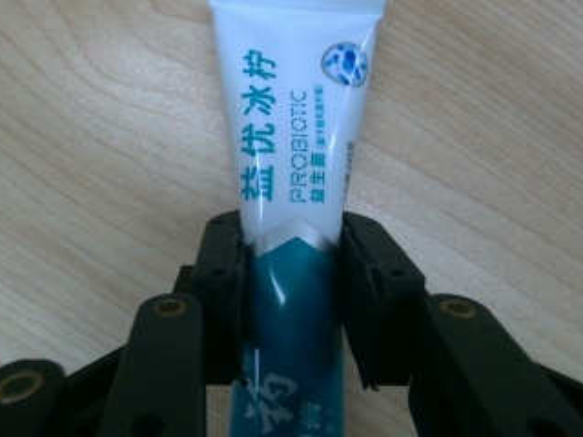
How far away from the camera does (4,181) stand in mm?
106

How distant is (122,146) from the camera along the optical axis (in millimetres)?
110

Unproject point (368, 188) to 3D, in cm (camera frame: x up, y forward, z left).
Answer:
(0.9, 11.6, -2.2)

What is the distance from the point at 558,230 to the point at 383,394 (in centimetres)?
6.9

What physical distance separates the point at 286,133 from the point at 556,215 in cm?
8.8

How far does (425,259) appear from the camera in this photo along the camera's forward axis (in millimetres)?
118

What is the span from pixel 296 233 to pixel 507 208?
0.071m

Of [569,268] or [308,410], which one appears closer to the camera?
[308,410]

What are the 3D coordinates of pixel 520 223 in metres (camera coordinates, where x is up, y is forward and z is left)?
(-0.001, 0.120, -0.066)

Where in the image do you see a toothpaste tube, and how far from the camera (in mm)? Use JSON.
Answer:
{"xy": [294, 135], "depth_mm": 84}

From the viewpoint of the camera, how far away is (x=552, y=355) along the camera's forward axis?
121 mm

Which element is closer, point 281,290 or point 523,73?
point 281,290

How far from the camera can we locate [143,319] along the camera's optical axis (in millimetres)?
63

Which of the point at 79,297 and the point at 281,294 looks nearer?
the point at 281,294

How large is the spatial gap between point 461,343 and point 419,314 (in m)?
0.011

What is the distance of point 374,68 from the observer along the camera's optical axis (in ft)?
0.383

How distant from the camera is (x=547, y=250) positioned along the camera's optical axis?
121 mm

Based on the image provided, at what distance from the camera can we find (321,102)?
8.5 cm
